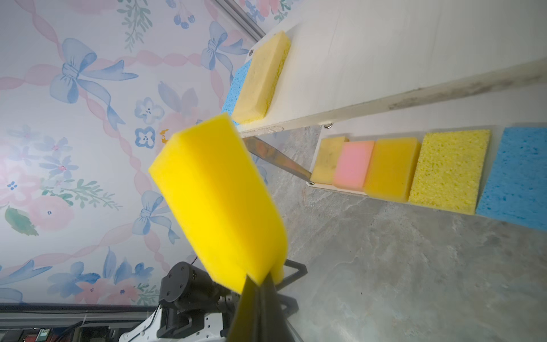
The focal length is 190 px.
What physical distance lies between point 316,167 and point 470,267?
0.310 m

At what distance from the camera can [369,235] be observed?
42.8 cm

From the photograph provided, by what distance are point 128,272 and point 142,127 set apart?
1.473 feet

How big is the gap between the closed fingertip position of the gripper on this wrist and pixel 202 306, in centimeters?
30.5

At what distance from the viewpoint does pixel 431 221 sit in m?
0.355

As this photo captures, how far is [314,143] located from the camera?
2.167 feet

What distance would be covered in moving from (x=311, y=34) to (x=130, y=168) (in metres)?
0.576

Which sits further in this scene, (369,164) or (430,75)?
(369,164)

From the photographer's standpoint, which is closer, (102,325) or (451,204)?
(451,204)

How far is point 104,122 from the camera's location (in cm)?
51.8

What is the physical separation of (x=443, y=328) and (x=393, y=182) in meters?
0.221

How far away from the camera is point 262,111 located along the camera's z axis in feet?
0.829

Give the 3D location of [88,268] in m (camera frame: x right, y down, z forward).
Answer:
(-0.514, 0.274, 0.576)

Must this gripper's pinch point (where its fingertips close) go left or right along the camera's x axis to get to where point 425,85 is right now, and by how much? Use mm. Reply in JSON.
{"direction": "right", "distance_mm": 101}

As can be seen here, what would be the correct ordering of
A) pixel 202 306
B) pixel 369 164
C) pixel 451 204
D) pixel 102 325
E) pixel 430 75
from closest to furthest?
1. pixel 430 75
2. pixel 451 204
3. pixel 202 306
4. pixel 369 164
5. pixel 102 325

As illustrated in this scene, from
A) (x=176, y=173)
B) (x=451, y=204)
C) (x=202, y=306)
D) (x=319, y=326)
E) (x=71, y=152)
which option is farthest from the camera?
(x=71, y=152)

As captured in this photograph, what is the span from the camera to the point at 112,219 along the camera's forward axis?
57.5cm

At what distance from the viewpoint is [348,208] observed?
0.487 meters

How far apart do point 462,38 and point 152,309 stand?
951mm

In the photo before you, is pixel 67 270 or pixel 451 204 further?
pixel 67 270

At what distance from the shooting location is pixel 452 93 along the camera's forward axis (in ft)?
0.360

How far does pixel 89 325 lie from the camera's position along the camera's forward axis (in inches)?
23.31

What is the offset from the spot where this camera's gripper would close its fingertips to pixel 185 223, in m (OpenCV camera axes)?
(-0.036, -0.025, 0.003)

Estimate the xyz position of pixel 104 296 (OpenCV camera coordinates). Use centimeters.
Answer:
(-49.9, 38.3, 62.1)

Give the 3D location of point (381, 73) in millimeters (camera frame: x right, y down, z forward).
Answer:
(90, -67, 141)

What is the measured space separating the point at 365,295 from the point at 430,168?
0.867 feet

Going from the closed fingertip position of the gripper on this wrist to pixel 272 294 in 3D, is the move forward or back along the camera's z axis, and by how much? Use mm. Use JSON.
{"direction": "back", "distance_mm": 21}
